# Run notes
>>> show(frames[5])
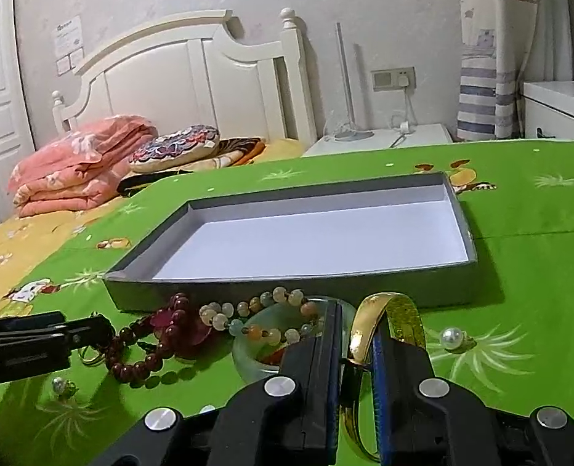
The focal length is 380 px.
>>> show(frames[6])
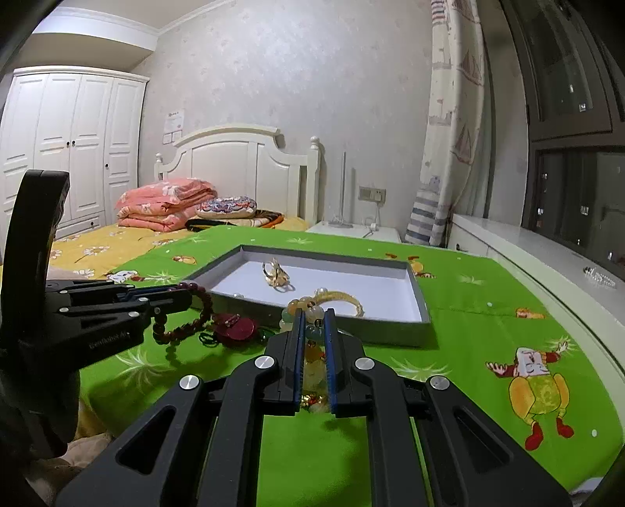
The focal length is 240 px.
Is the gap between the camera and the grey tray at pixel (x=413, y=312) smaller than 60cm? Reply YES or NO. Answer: YES.
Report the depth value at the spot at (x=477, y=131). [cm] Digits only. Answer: 73.3
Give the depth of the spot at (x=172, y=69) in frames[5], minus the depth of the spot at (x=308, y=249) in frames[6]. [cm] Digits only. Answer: 108.9
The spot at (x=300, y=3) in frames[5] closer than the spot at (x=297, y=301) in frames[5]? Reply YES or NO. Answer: NO.
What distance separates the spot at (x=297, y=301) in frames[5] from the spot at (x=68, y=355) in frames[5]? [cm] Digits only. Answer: 14.7
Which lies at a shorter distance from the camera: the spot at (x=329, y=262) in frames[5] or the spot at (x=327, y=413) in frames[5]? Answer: spot at (x=327, y=413) in frames[5]
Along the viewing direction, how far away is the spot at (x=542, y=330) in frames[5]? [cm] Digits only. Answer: 17.9
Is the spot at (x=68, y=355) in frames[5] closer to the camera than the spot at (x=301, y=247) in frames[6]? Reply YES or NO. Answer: YES.
